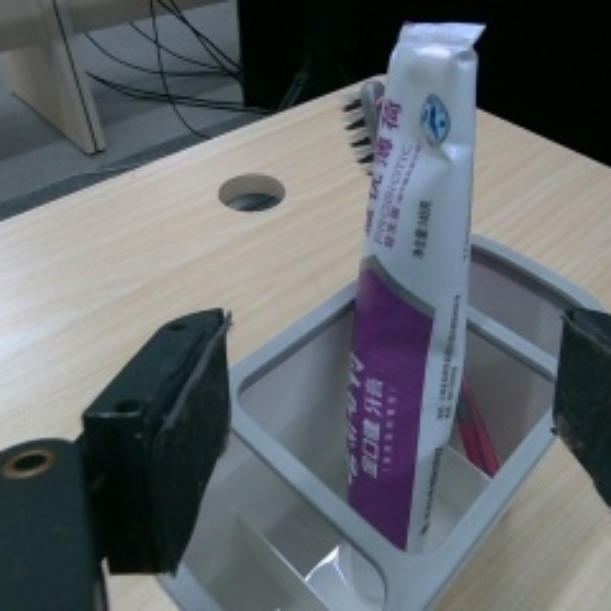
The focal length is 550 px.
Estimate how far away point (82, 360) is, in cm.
29.6
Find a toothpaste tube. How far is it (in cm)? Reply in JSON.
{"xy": [416, 245], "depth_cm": 15.0}
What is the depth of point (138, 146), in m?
1.622
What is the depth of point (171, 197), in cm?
40.5
